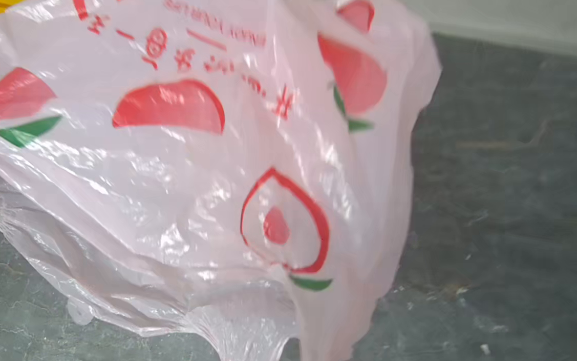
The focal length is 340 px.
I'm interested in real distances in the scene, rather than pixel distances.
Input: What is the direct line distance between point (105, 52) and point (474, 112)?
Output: That's roughly 463 mm.
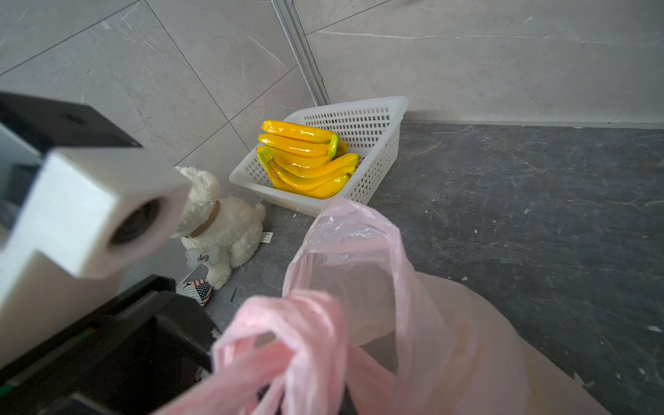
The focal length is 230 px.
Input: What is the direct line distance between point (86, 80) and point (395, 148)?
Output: That's roughly 576 mm.
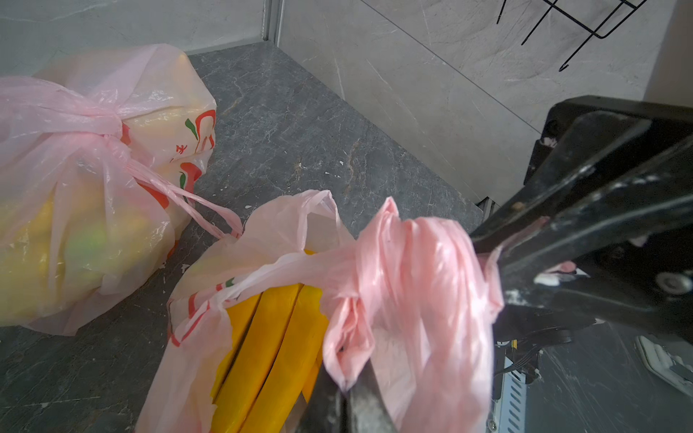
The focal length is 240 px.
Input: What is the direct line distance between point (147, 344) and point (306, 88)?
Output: That's roughly 543 mm.
